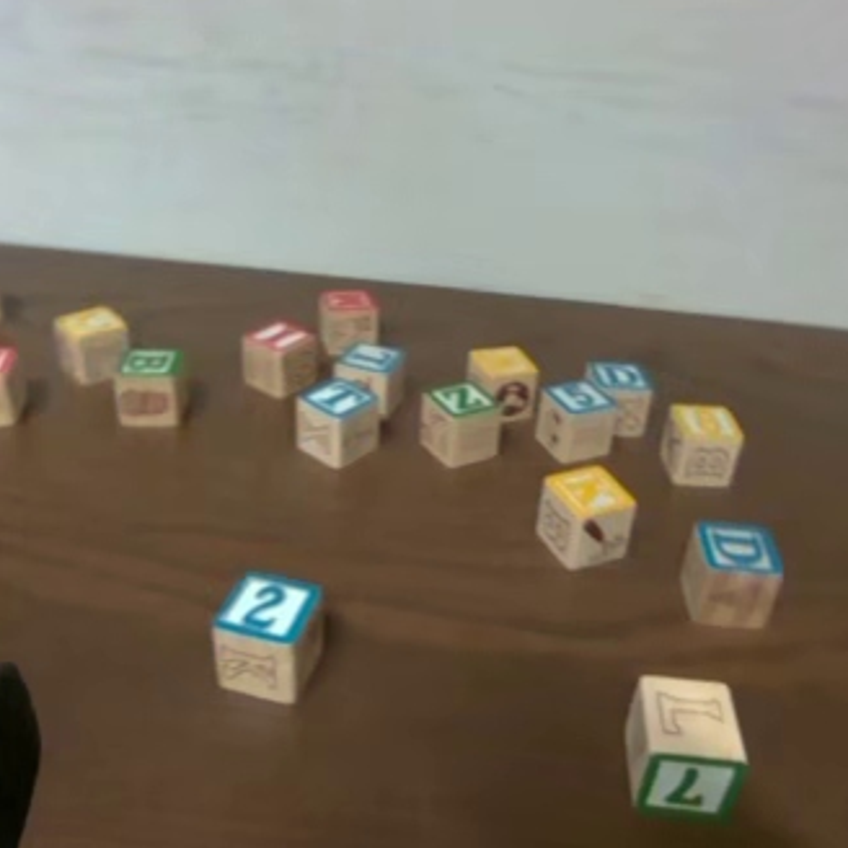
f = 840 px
**Question:** Estimate depth: the cube located at column 588, row 505. Roughly is fine.
**Answer:** 35 cm

**Question:** would the cube located at column 588, row 505 be more than 2 cm across
(yes/no)
**Answer:** yes

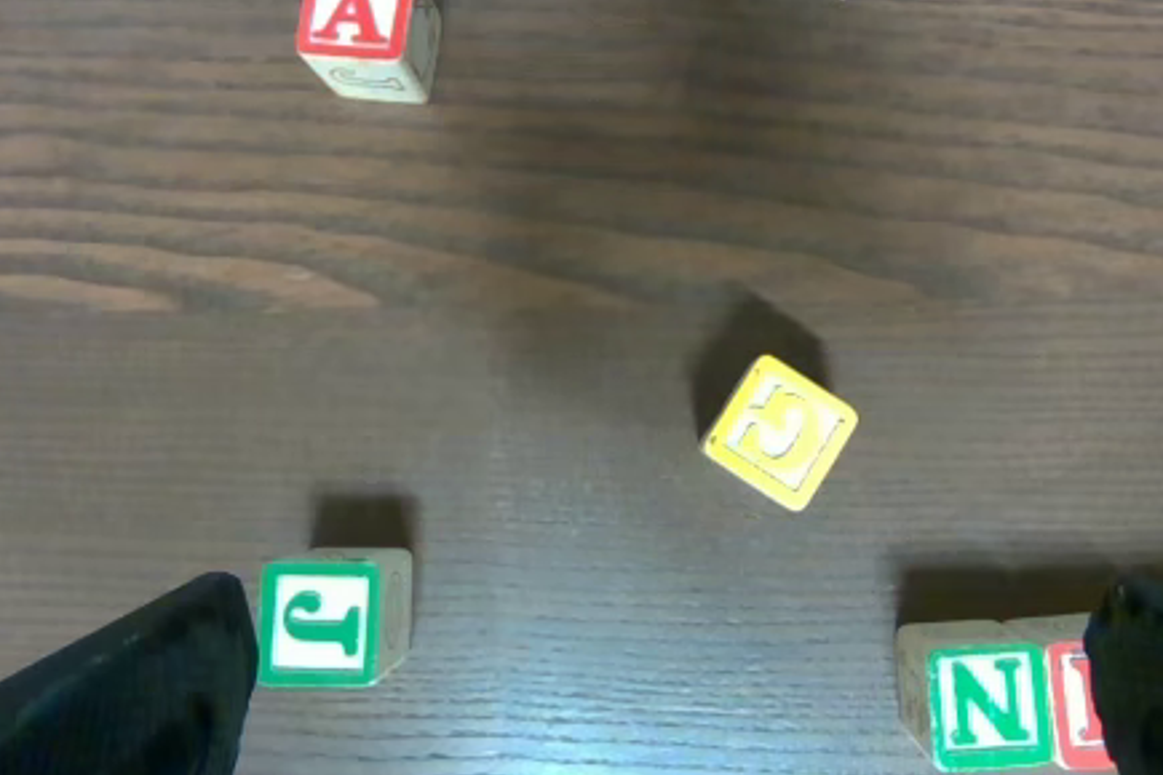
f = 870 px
**Question:** Estimate depth: the yellow cube located at column 779, row 434. Roughly is fine.
**Answer:** 22 cm

**Question:** would the yellow cube located at column 779, row 434 be more than 1 cm across
(yes/no)
**Answer:** yes

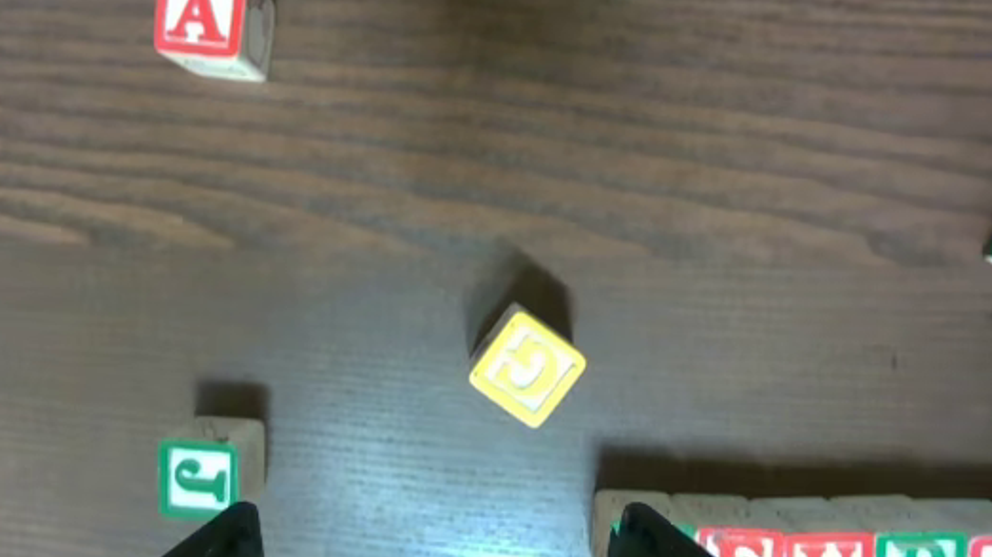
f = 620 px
**Question:** Estimate depth: the block located at column 213, row 23. Roughly is fine.
**Answer:** 20 cm

